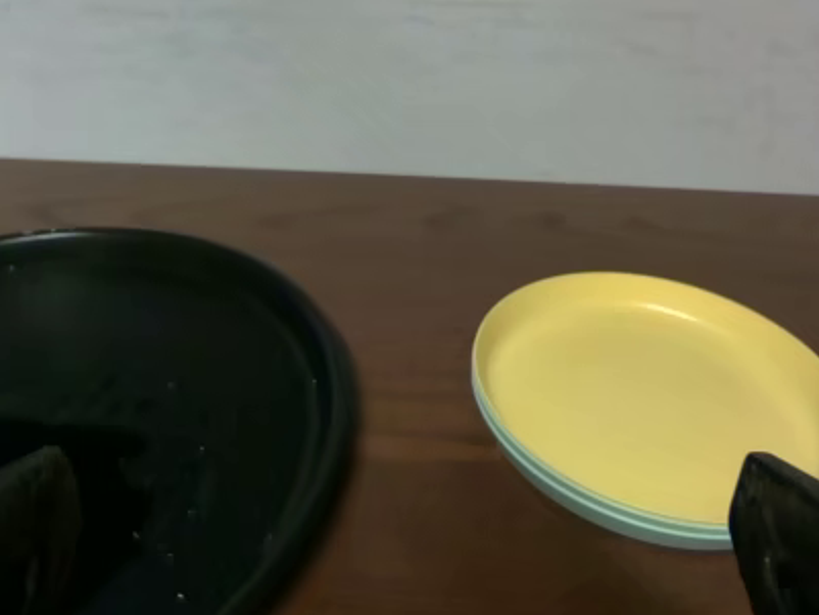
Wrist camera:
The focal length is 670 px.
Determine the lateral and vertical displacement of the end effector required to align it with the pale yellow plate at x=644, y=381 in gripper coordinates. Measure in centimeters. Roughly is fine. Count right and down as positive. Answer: 14, 14
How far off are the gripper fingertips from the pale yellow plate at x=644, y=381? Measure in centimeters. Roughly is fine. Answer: 30
